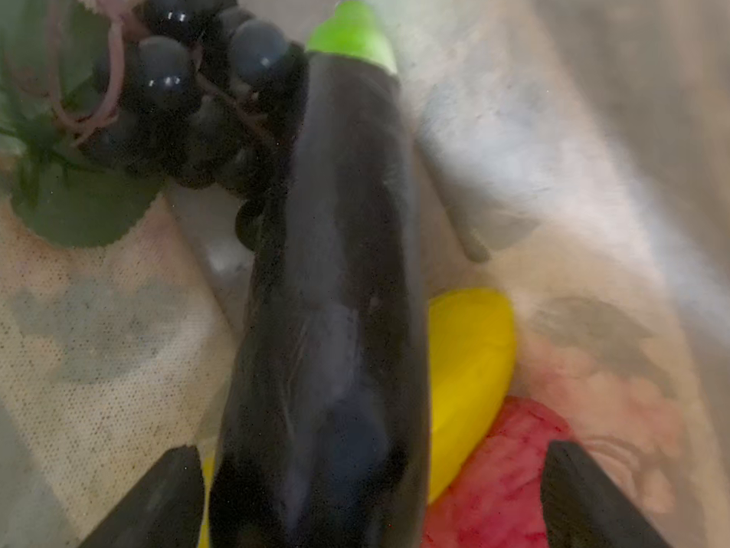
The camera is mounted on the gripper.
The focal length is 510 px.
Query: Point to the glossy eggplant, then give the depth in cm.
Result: column 333, row 304, 10.2 cm
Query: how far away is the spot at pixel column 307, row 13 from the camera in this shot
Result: 17.8 cm
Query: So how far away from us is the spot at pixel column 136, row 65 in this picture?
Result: 12.6 cm
